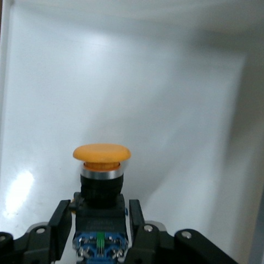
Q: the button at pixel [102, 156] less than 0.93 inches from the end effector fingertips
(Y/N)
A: N
